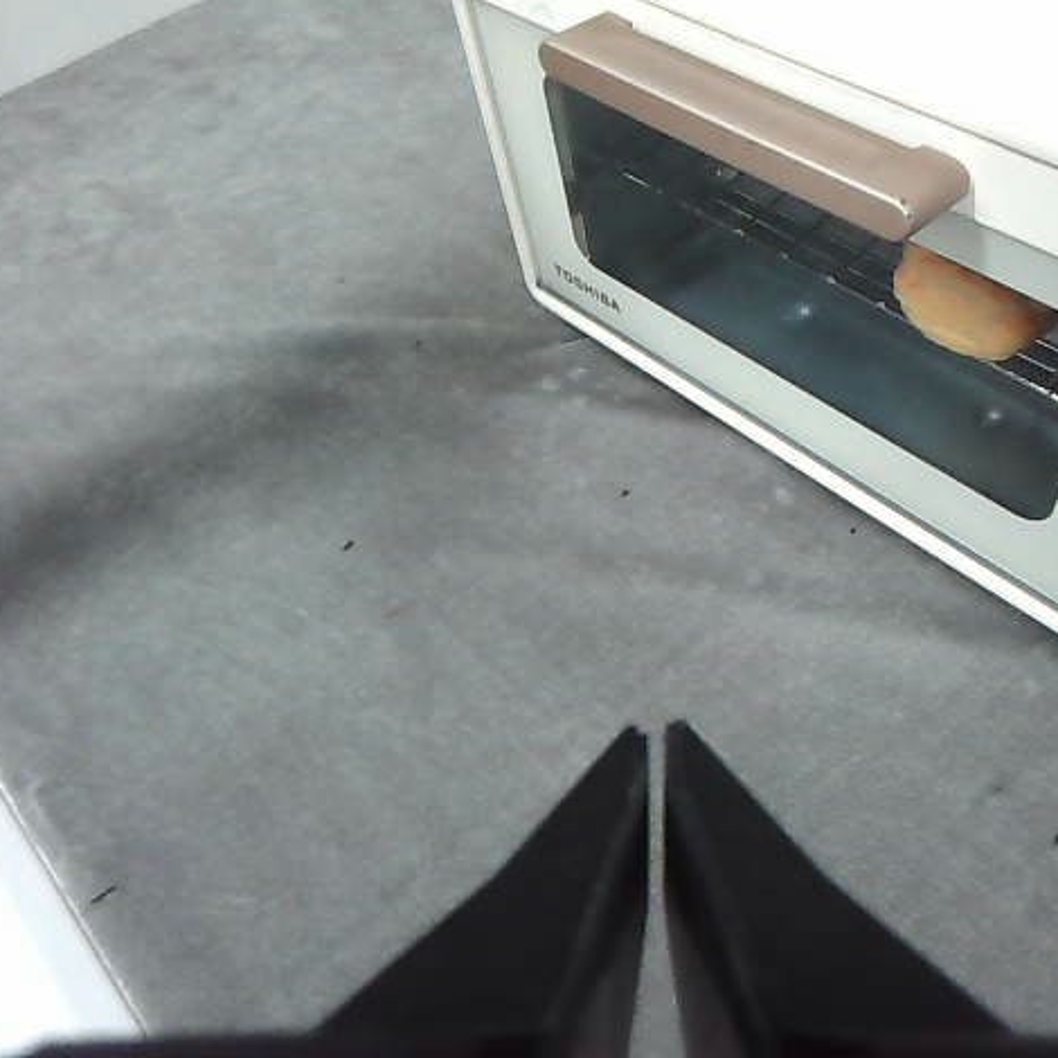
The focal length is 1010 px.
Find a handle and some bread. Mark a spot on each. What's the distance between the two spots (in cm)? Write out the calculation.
Handle: at (881, 185), depth ≈ 24.9 cm
Bread: at (975, 325), depth ≈ 31.1 cm
Offset across the image ≈ 4.9 cm
Depth offset = 31.1 - 24.9 = 6.2 cm
Straight-line distance = sqrt(offset across the image^2 + depth offset^2) = sqrt(4.9^2 + 6.2^2) = 7.9 cm
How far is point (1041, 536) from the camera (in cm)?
33.3
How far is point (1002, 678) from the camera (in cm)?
37.9
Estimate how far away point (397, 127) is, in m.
0.64
